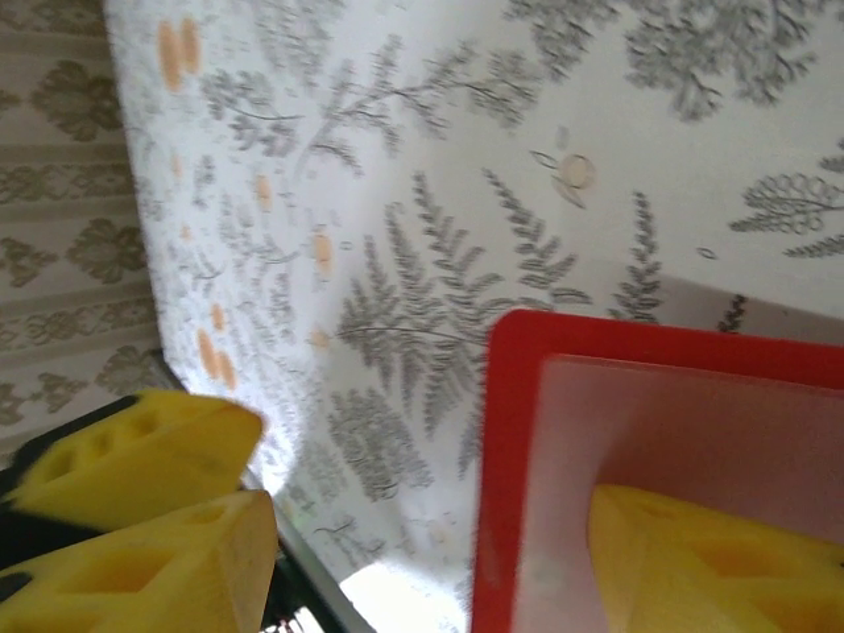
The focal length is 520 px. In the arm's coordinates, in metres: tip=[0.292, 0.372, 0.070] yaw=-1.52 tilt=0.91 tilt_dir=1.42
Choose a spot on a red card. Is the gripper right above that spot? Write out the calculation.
Red card: at (725, 422)
Going straight down, the gripper lands at: (480, 486)
Gap right in the image ≈ 0.034 m
Gap up in the image ≈ 0.020 m
Image right, in the arm's axes = (cos(yaw), sin(yaw)) = (cos(-1.52), sin(-1.52)) = (0.051, -0.999)
Image up, in the arm's axes = (-sin(yaw), cos(yaw)) = (0.999, 0.051)
Move = gap right · image right + gap up · image up = 0.034 · (0.051, -0.999) + 0.020 · (0.999, 0.051) = (0.022, -0.033) m
New position = tip + move = (0.292, 0.372) + (0.022, -0.033) = (0.314, 0.339) m
Length of the move = √(0.022² + (-0.033)²) = 0.040 m
Lined up (within 0.02 m)? 0.040 ≥ 0.02, so no
